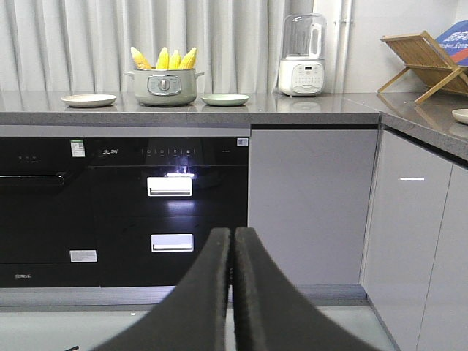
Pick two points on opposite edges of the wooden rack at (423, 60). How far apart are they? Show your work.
Physical span ~ 25.7 cm
Endpoints: (423, 31), (423, 102)
Apparent span = 102 - 31 = 71 px
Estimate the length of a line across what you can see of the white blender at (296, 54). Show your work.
Physical span ~ 21.4 cm
Endpoints: (281, 54), (324, 55)
Apparent span = sqrt((324 - 281)**2 + (55 - 54)**2) = 43 px
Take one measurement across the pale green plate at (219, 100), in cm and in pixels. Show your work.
Physical span ~ 17.7 cm
Endpoints: (202, 100), (248, 100)
Apparent span = 248 - 202 = 46 px
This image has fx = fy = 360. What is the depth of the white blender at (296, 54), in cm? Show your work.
Distance = focal length * physical span / apparent span = 360 * 21.4 / 43 = 179.2 cm
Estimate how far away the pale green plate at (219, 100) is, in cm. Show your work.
Distance = focal length * physical span / apparent span = 360 * 17.7 / 46 = 138.5 cm
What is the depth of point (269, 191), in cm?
135.9
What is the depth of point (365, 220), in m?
1.41
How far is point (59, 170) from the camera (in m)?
1.31
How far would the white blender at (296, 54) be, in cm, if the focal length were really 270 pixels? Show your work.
Distance = focal length * physical span / apparent span = 270 * 21.4 / 43 = 134.4 cm
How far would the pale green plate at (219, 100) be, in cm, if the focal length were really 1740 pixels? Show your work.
Distance = focal length * physical span / apparent span = 1740 * 17.7 / 46 = 669.5 cm
